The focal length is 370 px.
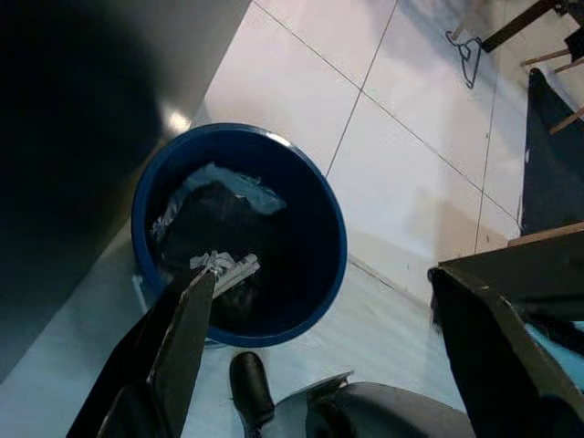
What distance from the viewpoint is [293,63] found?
1027mm

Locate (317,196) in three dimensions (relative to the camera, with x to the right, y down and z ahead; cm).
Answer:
(3.3, -3.1, 56.9)

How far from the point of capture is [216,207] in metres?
0.592

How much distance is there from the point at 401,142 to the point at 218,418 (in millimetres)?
897

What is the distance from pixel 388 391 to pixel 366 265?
0.554 metres

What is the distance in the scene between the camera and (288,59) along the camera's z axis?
1.025 metres

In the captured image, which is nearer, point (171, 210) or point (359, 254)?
point (171, 210)

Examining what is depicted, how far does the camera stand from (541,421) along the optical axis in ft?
0.228

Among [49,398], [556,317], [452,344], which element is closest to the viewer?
[452,344]

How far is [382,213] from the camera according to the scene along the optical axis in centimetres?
97.4

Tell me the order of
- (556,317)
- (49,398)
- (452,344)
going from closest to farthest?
(452,344) < (49,398) < (556,317)

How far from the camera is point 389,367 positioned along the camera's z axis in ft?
2.597

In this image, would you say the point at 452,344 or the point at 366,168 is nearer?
the point at 452,344

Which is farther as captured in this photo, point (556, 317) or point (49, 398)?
point (556, 317)

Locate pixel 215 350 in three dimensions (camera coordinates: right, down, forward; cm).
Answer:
(-14.0, 23.7, 65.8)

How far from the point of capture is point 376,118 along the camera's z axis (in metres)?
1.127

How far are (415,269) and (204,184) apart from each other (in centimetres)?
61.7

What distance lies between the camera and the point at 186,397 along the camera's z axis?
0.086m

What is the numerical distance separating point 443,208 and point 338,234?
697 millimetres

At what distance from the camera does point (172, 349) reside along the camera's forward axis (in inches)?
2.97

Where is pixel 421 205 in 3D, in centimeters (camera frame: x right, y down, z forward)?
(36.3, -3.2, 107.5)

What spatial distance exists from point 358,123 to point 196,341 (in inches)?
40.98

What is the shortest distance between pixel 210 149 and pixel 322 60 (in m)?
0.698
